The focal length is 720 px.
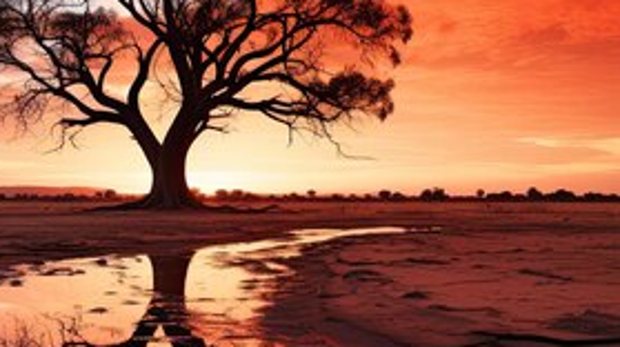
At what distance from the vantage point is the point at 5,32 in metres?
25.4

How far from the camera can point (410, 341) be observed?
4910 millimetres

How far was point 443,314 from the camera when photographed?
5699mm

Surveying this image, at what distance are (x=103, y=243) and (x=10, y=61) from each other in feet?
50.7

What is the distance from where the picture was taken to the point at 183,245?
13.4 meters

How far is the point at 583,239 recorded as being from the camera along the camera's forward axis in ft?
45.8

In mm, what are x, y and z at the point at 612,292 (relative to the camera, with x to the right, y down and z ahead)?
(2496, 1030, 6668)

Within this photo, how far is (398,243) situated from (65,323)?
27.8ft

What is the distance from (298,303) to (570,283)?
102 inches

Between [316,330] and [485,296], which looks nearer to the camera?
[316,330]

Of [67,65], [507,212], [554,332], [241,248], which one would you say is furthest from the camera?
[507,212]

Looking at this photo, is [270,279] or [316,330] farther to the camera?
[270,279]

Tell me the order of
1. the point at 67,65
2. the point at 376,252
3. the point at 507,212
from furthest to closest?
the point at 507,212 → the point at 67,65 → the point at 376,252

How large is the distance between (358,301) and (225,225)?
12632 mm

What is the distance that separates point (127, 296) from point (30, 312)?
1.26 meters

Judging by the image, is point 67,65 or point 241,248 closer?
point 241,248

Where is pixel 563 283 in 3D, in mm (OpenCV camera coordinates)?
(2317, 1056, 7309)

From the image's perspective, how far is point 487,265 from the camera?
9.07 m

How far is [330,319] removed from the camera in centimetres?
579

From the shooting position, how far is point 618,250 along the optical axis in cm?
1115

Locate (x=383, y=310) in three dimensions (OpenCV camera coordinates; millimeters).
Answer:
(570, 1121, 6015)

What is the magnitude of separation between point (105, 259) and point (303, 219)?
13701 millimetres

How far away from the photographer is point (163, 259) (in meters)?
10.9
